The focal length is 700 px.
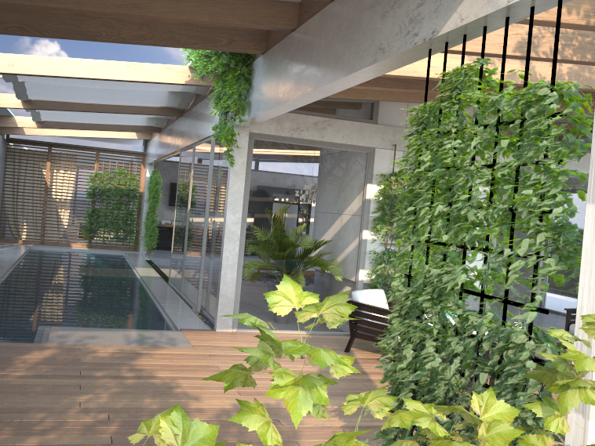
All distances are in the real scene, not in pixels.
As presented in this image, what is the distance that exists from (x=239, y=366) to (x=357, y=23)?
3.93 metres

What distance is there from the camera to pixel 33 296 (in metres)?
11.3

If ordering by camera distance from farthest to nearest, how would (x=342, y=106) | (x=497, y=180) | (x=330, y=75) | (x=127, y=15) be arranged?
(x=342, y=106) → (x=127, y=15) → (x=330, y=75) → (x=497, y=180)

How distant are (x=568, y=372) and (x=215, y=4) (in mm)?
5324

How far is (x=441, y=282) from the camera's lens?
3.66 metres

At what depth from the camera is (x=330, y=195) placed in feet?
31.5

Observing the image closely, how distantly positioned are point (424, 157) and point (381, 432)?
1.76 m

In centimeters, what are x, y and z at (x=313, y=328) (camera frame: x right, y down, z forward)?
(22, 146, 961)

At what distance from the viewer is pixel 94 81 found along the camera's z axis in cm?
1073

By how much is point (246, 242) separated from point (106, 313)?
8.45 ft

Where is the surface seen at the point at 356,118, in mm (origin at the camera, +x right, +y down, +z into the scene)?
(821, -1447, 9630)

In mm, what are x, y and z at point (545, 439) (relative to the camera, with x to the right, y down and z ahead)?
(725, 632, 2034)

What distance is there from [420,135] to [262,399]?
306 centimetres

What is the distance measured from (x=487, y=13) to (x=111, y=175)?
19.4m

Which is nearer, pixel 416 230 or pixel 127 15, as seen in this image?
pixel 416 230

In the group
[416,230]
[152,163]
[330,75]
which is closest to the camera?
[416,230]

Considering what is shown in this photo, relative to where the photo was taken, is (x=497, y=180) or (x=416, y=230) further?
(x=416, y=230)

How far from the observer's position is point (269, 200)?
9.35 metres

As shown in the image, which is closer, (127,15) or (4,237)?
(127,15)

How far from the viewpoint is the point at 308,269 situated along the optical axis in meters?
9.56

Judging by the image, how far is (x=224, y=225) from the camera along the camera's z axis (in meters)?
9.17

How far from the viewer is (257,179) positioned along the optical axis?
929 cm

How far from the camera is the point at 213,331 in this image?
914 cm
